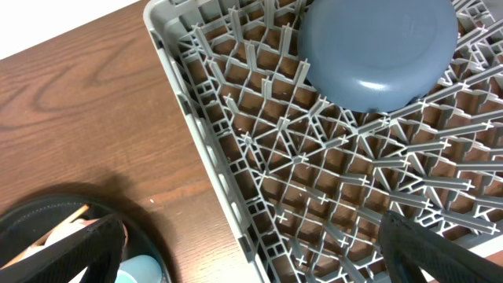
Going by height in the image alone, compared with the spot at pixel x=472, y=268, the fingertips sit higher.
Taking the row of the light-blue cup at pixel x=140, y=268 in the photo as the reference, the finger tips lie above it.
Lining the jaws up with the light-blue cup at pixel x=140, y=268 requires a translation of 14.6 centimeters to the left and 22.3 centimeters down.
